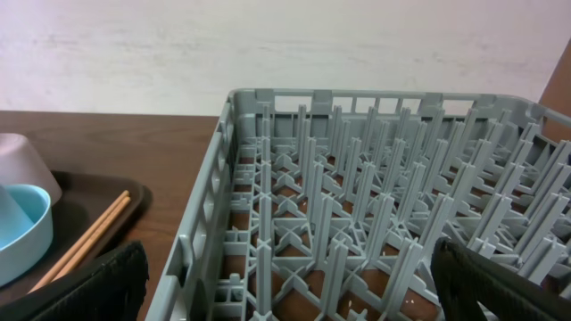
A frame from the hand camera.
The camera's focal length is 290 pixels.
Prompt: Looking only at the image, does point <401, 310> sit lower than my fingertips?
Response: Yes.

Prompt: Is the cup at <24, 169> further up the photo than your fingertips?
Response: Yes.

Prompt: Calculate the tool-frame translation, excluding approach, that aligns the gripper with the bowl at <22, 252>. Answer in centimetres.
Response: Aligning the claw with the bowl at <22, 252> in the end effector's frame takes 23.2 cm to the left and 11.1 cm down.

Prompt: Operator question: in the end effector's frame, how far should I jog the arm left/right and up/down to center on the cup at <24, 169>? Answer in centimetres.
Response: The sideways and vertical offset from the gripper's axis to the cup at <24, 169> is 28.4 cm to the left and 6.9 cm down.

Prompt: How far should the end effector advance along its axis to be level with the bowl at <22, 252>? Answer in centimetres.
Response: Roughly 12.4 cm.

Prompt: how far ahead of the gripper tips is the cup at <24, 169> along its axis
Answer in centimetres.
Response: About 20.6 cm, forward only.

